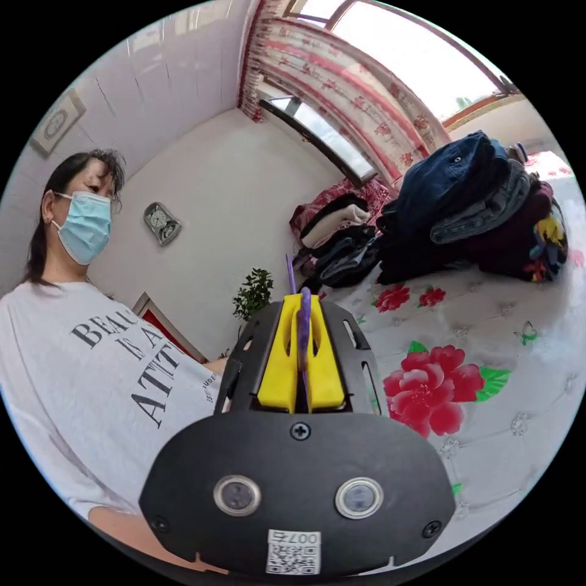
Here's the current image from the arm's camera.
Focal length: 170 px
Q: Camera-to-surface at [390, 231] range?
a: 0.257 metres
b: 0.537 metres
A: b: 0.537 metres
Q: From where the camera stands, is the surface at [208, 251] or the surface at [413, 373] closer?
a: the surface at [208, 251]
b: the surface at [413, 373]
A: b: the surface at [413, 373]
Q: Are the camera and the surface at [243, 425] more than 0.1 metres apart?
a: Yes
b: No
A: b: No
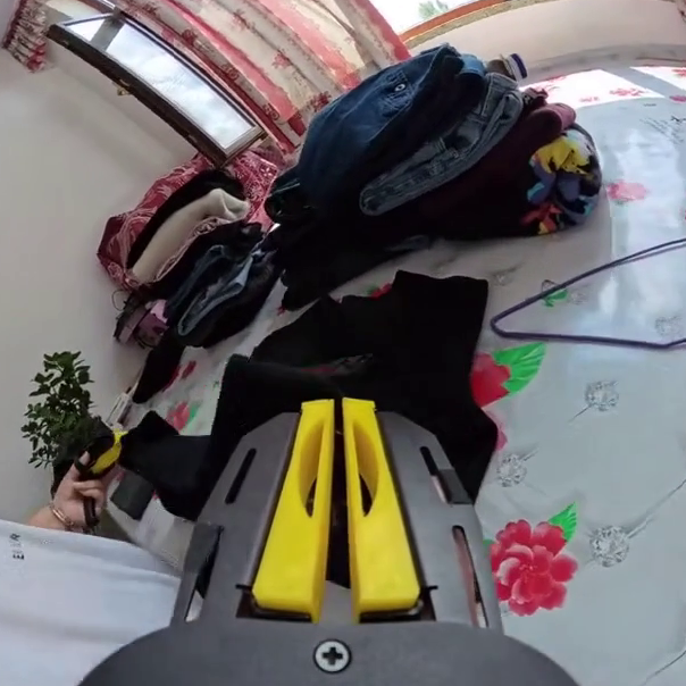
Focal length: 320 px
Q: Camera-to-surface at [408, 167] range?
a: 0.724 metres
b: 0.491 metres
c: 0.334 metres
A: b: 0.491 metres
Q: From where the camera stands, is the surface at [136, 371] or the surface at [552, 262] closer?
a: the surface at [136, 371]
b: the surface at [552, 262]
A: b: the surface at [552, 262]
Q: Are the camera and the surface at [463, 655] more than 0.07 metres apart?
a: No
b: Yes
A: a: No
